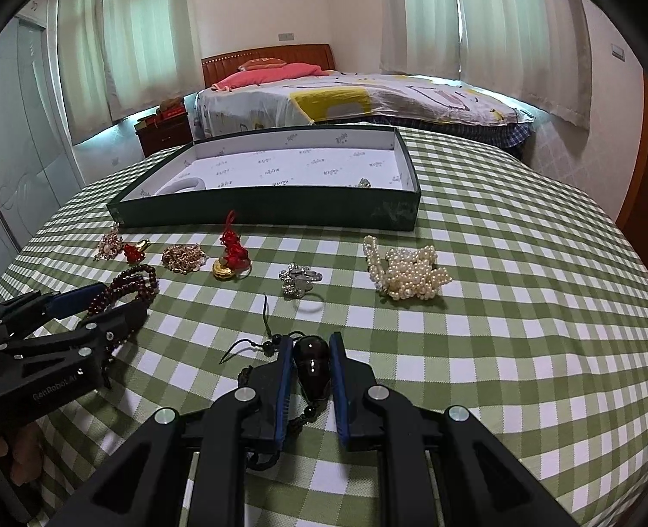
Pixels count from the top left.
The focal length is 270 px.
Question: What's the spatial distance between the spot at (297, 161) and the spot at (157, 375), in meters?
Answer: approx 0.292 meters

Question: Quick one: depth of the spot at (104, 139), in meters?
Answer: Depth: 1.603 meters.

Question: When you look at this photo, can you tell me which of the two, the spot at (237, 303) or the spot at (157, 375), is positioned farther away from the camera that took it?
Answer: the spot at (237, 303)

